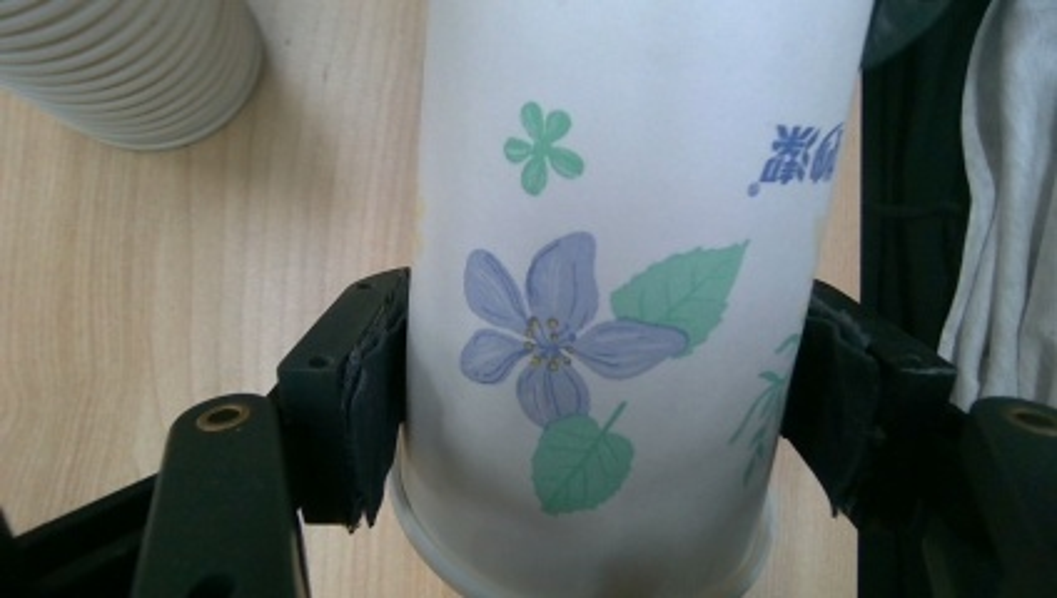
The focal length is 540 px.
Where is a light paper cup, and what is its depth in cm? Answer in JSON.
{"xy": [631, 118], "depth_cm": 5.6}
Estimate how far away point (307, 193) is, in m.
0.187
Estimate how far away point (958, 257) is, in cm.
20.4
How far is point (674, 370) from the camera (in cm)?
6.6
